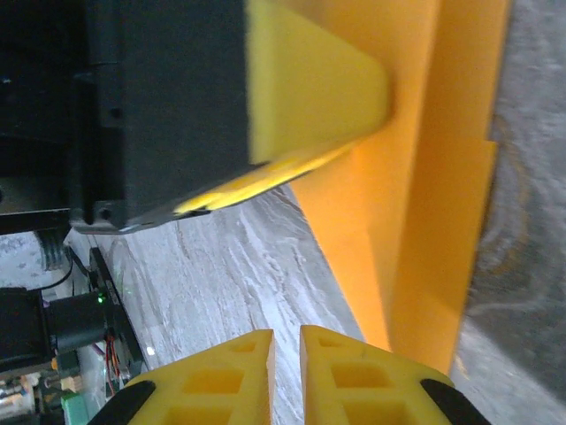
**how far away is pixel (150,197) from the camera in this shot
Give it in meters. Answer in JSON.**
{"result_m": 0.079}

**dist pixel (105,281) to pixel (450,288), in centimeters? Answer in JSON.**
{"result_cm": 44.1}

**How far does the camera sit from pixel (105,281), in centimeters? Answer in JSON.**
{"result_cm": 43.8}

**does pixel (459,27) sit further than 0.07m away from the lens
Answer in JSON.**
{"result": true}

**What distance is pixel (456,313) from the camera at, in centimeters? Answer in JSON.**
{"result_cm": 9.9}

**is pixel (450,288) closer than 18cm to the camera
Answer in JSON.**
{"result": true}

